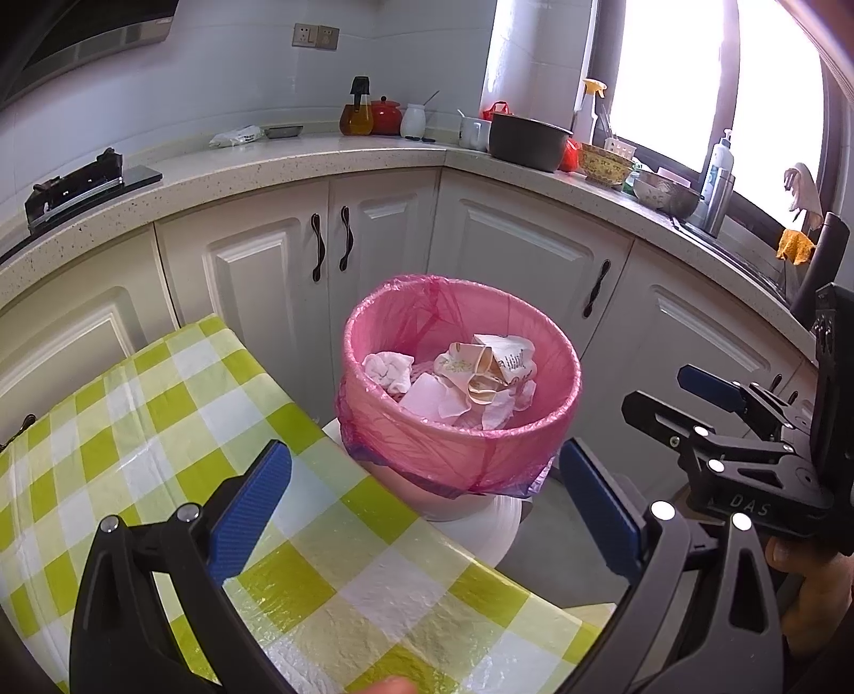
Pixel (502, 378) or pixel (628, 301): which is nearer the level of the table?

It's pixel (502, 378).

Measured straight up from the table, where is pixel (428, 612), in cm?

It's 0.0 centimeters up.

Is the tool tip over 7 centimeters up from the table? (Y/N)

Y

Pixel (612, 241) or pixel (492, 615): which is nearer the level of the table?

It's pixel (492, 615).

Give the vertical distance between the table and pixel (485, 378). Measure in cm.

It's 2.6 centimeters up.

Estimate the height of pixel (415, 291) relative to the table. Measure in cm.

It's 6.7 centimeters up.

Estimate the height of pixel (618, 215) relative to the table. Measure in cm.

Its height is 19.7 centimeters.

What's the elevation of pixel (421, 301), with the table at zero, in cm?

Its height is 5.1 centimeters.

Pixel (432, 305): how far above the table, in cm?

It's 4.6 centimeters up.

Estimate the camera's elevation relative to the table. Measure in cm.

It's 25.8 centimeters up.

